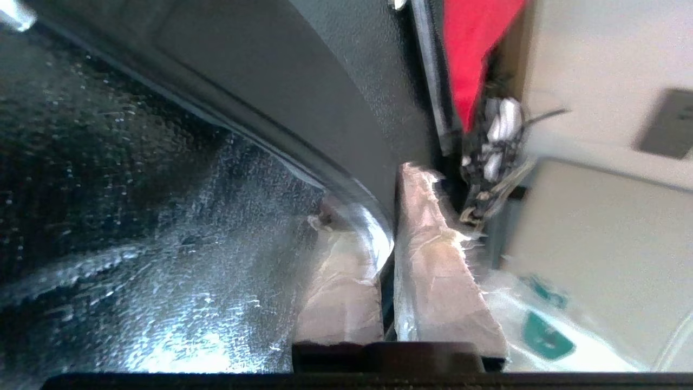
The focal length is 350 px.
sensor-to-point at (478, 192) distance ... 68 cm
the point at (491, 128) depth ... 69 cm
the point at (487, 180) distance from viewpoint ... 70 cm
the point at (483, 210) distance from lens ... 72 cm
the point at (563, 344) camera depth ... 51 cm
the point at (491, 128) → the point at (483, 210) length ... 17 cm
